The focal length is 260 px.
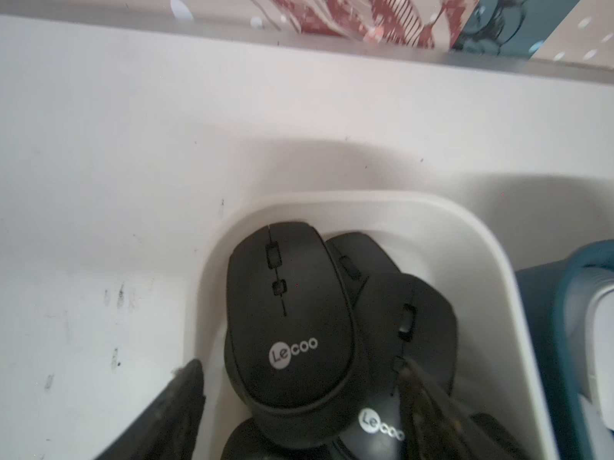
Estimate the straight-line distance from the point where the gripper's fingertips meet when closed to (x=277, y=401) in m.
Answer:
0.017

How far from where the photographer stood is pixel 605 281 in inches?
7.14

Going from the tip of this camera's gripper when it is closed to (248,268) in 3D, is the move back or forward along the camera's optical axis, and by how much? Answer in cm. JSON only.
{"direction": "forward", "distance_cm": 3.2}

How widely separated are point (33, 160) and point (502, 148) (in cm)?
38.9

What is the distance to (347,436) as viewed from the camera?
0.398 feet

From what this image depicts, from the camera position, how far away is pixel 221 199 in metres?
0.200

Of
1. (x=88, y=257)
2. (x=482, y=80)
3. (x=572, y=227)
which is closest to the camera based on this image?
(x=88, y=257)

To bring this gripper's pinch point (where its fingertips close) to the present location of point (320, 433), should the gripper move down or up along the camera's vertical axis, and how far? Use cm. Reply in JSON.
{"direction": "down", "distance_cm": 2.8}

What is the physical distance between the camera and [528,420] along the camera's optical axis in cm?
12.4

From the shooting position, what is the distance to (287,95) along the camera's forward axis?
22.7cm

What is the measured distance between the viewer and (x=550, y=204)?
22.5 centimetres

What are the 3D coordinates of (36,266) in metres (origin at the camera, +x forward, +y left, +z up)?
(0.177, 0.191, -0.024)

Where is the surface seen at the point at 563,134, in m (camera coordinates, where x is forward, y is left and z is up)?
(0.243, -0.235, 0.083)

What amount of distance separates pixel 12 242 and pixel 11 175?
51mm

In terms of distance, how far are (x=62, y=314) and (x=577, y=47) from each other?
0.515m

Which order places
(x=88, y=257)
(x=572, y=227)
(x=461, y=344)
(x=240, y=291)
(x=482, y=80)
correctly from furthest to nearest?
(x=482, y=80), (x=572, y=227), (x=88, y=257), (x=461, y=344), (x=240, y=291)

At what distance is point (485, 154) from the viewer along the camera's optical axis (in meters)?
0.231

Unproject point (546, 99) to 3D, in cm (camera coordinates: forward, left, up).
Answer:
(25.1, -22.7, 11.7)

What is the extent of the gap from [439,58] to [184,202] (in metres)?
0.285

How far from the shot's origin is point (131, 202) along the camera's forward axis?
19.3cm

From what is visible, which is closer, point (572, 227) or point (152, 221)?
point (152, 221)

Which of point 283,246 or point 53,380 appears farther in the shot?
point 53,380

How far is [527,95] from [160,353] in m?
0.373

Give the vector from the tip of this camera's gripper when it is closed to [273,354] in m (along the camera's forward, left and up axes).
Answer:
(0.012, 0.011, 0.000)

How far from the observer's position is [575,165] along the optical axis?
23.7 cm

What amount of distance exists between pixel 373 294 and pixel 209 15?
0.296m
